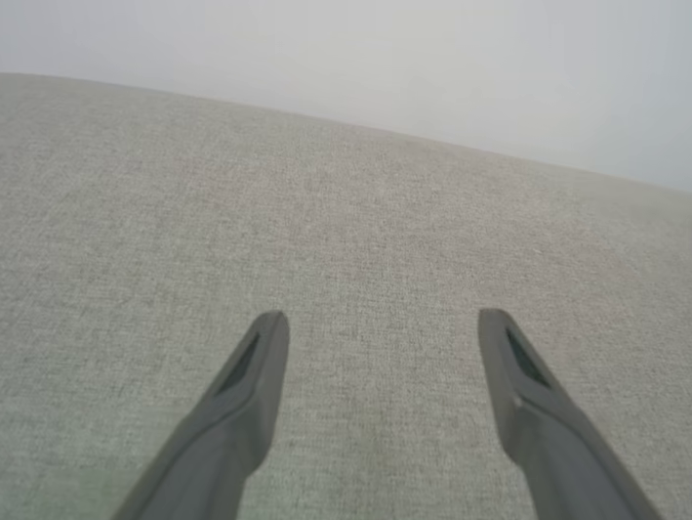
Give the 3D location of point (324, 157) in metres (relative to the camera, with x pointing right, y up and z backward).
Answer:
(-0.015, 0.070, -0.329)

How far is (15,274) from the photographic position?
8.54 inches

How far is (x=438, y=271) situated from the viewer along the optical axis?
0.805ft

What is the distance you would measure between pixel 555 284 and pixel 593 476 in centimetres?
20.4

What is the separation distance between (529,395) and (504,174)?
1.000 ft

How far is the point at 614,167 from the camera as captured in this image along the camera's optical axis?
0.617 meters

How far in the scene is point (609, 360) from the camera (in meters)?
0.215

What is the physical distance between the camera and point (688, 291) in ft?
0.870

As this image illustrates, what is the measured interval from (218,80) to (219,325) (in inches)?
16.94

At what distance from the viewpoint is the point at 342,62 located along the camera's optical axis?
0.539 meters

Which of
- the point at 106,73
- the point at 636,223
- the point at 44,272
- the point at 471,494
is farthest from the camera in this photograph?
the point at 106,73

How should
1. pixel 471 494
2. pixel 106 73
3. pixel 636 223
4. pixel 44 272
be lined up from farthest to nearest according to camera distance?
pixel 106 73, pixel 636 223, pixel 44 272, pixel 471 494

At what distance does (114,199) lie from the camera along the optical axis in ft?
0.859

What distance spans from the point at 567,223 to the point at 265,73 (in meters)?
0.388

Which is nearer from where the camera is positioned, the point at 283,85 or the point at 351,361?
the point at 351,361

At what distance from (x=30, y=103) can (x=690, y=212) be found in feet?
1.650

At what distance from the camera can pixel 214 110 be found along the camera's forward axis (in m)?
0.378

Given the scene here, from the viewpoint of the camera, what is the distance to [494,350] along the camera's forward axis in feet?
0.292

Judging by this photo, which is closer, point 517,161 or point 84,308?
point 84,308

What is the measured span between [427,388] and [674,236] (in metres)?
0.243

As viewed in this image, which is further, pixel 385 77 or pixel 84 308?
pixel 385 77

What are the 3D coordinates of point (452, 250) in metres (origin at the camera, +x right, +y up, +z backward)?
(0.058, 0.005, -0.260)

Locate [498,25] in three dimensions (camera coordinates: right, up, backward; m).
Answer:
(0.167, 0.259, -0.508)
